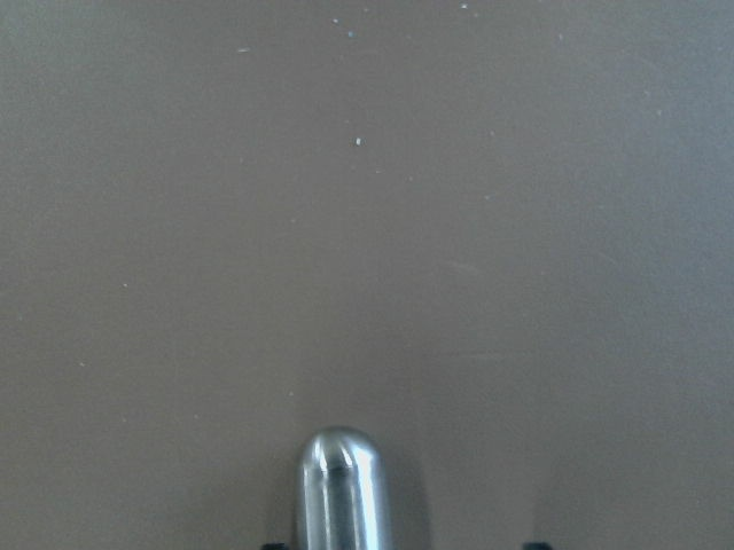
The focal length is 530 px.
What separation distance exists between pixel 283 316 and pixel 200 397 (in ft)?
0.11

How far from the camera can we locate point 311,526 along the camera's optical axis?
0.475ft

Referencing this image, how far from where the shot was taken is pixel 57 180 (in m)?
0.17

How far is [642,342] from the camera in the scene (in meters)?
0.16

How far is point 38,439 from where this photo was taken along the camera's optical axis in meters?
0.16

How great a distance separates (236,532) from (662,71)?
195 mm

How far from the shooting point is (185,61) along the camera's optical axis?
0.17m

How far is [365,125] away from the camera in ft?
0.56

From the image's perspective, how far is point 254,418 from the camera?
0.520 ft

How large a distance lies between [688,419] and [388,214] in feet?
0.36

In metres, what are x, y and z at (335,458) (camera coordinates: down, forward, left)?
(0.050, 0.147, 0.009)

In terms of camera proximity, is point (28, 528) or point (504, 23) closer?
point (28, 528)

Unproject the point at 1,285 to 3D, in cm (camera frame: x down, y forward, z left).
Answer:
(0.2, 16.4, 11.3)

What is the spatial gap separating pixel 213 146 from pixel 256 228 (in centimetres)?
3.1

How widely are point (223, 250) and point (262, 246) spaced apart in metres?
0.01

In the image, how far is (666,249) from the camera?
165mm

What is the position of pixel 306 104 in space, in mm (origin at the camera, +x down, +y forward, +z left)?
(-56, 172, 20)

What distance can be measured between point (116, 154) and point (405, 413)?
122 millimetres

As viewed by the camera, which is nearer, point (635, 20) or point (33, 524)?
point (33, 524)

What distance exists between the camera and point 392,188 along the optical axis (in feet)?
0.55
